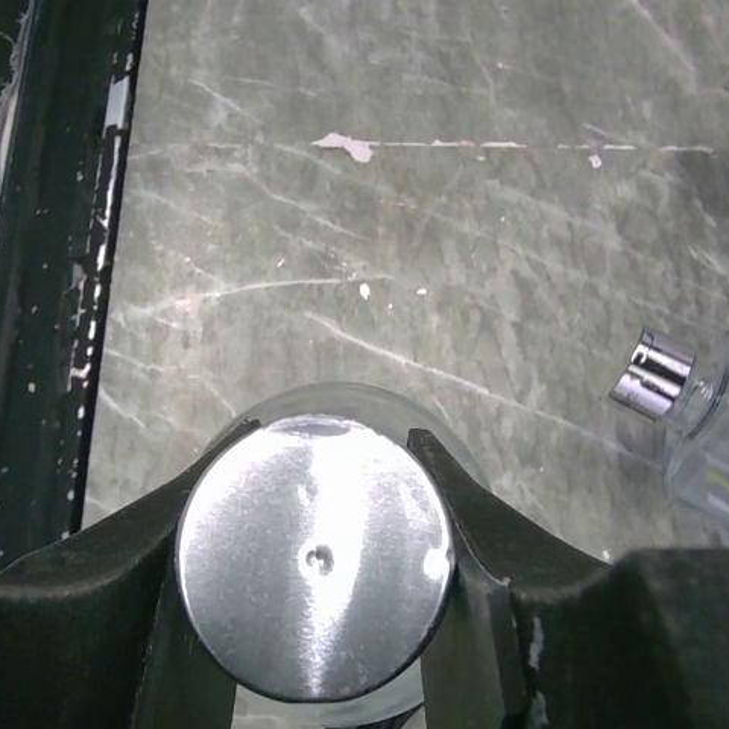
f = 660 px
With the least rotation, the arm should get the silver cap at (652, 380) off the edge of the image. Should the camera yaw left or right?
Answer:
left
If the silver cap at (652, 380) swapped spots with whatever lies at the centre of the frame, would the centre item head left or right?
Answer:
right
